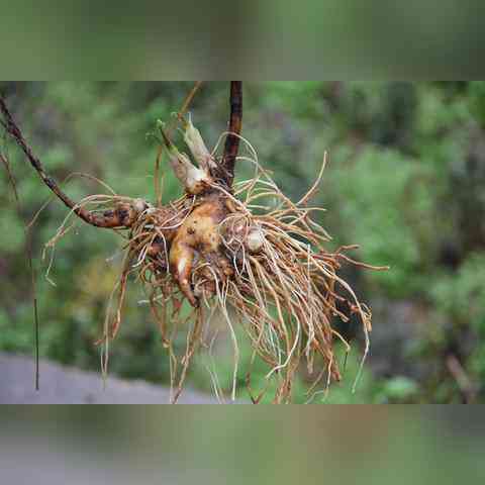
In this image, is the plant root clump narrower than 10 inches?
Answer:
yes
How distant is the plant root clump at (232, 268) from the brown stem at (232, 129)? In inches, please. Roughly is fine. Tell me briefly.
Answer:
Looks like 3 inches.
depth of the brown stem at (232, 129)
In inches, please. Roughly is fine. Tell me briefly.
Answer:
It's 28 inches away.
